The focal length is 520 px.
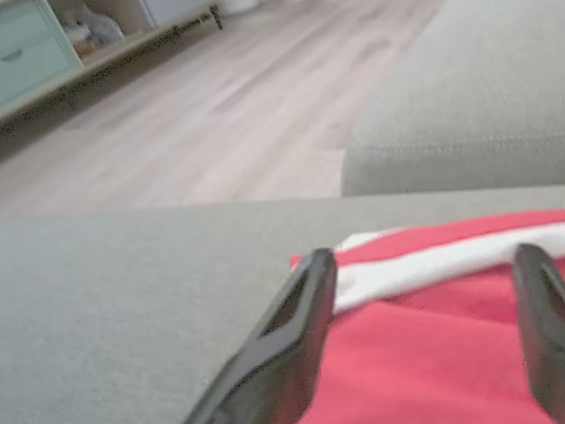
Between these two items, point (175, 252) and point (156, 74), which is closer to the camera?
point (175, 252)

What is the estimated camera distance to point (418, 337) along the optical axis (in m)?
0.175

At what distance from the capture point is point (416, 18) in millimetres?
2087

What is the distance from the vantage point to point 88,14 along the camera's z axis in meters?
2.637

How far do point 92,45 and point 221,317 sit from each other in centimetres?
256.3

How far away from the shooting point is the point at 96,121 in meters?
2.273

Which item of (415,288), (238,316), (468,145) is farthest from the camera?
(468,145)

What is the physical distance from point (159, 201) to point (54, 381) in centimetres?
113.4

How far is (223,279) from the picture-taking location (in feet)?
1.113

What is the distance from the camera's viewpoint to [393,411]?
15.5 centimetres

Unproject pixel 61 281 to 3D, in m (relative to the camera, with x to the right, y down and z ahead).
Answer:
(-0.150, 0.049, 0.412)

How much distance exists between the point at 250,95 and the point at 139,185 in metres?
0.570

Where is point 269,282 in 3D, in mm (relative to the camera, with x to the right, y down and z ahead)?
(-6, 41, 315)

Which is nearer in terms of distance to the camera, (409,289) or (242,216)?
(409,289)

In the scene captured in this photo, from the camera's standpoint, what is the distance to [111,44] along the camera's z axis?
262.7cm

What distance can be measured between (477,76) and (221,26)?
108.08 inches

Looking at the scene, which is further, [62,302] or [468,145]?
[468,145]

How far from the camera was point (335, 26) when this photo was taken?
238.7 centimetres

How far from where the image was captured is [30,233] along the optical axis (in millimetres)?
528

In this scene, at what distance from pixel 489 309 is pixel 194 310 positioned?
18.6 centimetres

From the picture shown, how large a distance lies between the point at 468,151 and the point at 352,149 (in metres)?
0.135

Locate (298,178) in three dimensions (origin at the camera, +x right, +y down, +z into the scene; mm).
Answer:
(40, -80, 1269)

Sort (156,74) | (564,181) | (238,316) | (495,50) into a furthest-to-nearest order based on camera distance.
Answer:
(156,74), (495,50), (564,181), (238,316)
